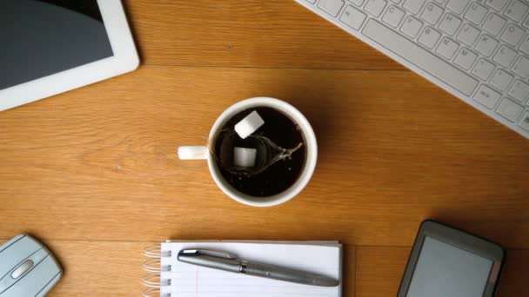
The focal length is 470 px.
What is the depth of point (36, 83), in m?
0.407
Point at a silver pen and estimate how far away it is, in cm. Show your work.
Position in the image: (251, 268)
Opposite edges: (179, 253), (338, 284)
Span in pixels = √((338 − 179)² + (284 − 253)²) = 162 px
Physical span ≈ 14.1 cm
Depth = focal length × physical span ÷ span in pixels = 470 × 14.1 ÷ 162 = 40.9 cm
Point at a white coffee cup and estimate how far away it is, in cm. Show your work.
Position in the image: (218, 175)
Opposite edges: (180, 156), (316, 148)
Span in pixels = √((316 − 180)² + (156 − 148)²) = 136 px
Physical span ≈ 10.4 cm
Depth = focal length × physical span ÷ span in pixels = 470 × 10.4 ÷ 136 = 35.9 cm
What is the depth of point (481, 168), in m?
0.420
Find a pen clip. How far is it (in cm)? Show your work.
Position in the image: (207, 253)
Opposite edges: (178, 252), (236, 255)
Span in pixels = √((236 − 178)² + (255 − 252)²) = 58 px
Physical span ≈ 5.1 cm
Depth = focal length × physical span ÷ span in pixels = 470 × 5.1 ÷ 58 = 41.3 cm
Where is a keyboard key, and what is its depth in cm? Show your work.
Position in the image: (420, 57)
Opposite edges: (365, 25), (474, 89)
Span in pixels = √((474 − 365)² + (89 − 25)²) = 126 px
Physical span ≈ 10.8 cm
Depth = focal length × physical span ÷ span in pixels = 470 × 10.8 ÷ 126 = 40.3 cm
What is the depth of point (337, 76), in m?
0.422
